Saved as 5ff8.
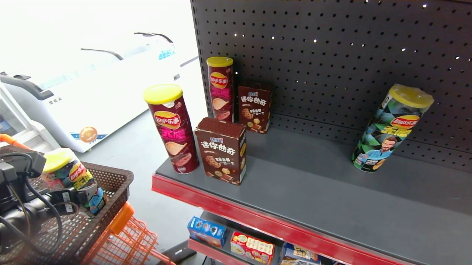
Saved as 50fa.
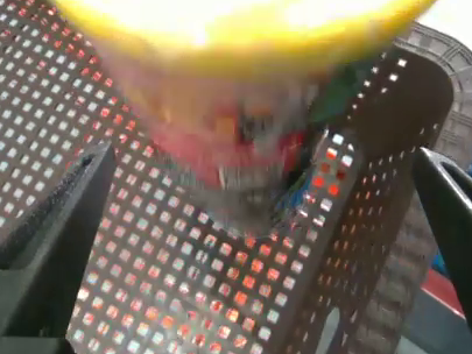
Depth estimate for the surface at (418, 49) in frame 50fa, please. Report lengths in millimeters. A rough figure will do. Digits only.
203
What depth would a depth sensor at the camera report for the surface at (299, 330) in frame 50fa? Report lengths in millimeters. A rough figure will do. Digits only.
237
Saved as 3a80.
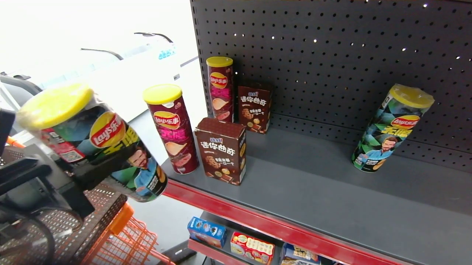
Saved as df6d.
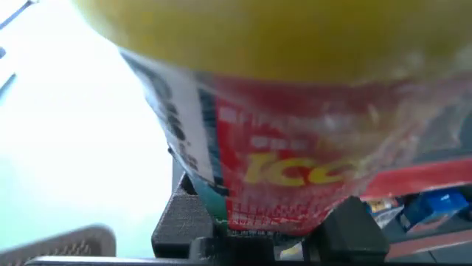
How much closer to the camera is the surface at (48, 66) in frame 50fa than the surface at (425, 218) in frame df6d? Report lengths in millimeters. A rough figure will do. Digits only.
275
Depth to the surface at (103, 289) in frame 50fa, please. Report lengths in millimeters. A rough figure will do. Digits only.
274
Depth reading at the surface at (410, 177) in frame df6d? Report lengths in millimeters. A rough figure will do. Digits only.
335
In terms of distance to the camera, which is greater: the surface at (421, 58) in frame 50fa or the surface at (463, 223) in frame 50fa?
surface at (421, 58) in frame 50fa
